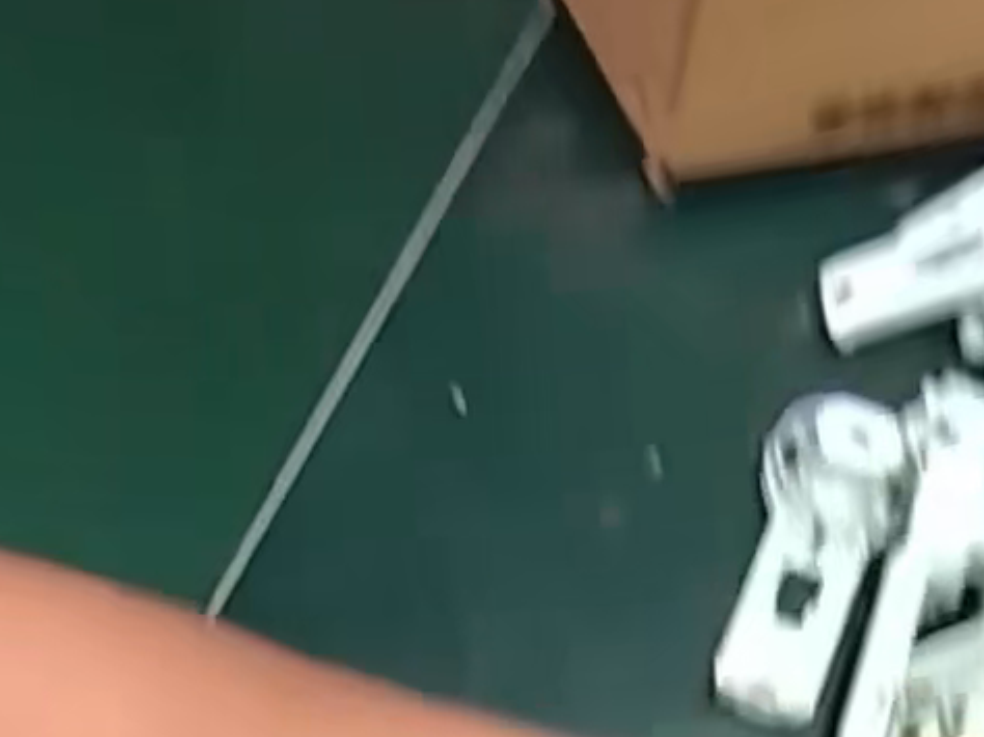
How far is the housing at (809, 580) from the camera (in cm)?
37.7
